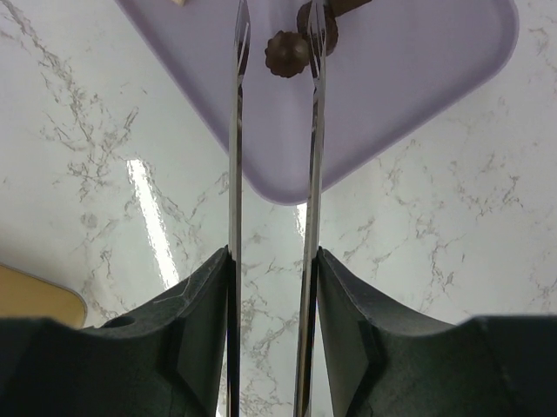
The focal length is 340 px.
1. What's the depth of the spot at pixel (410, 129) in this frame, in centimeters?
25.3 cm
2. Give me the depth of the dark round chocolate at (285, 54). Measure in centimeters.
22.4 cm
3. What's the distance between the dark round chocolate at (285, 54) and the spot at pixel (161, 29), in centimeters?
8.9 cm
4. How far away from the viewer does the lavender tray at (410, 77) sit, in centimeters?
24.8 cm
